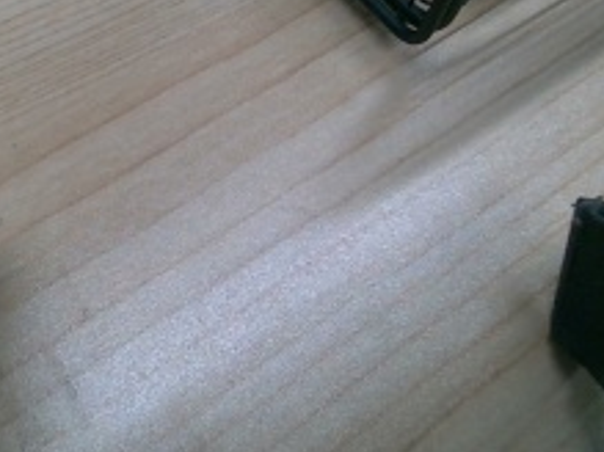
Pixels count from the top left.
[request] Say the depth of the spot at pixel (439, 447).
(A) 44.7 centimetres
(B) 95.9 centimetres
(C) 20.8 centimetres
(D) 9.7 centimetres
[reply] (D)
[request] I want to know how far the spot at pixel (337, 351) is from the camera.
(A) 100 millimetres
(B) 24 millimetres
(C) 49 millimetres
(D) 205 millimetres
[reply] (A)
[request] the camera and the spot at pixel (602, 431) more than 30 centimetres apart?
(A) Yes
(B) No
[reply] (B)
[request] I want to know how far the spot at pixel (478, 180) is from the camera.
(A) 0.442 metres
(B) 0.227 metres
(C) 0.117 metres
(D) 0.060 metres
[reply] (C)
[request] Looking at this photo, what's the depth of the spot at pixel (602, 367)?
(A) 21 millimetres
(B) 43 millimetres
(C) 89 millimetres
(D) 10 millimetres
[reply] (C)
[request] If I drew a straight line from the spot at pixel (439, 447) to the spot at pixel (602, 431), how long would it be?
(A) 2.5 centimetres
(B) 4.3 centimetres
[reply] (A)
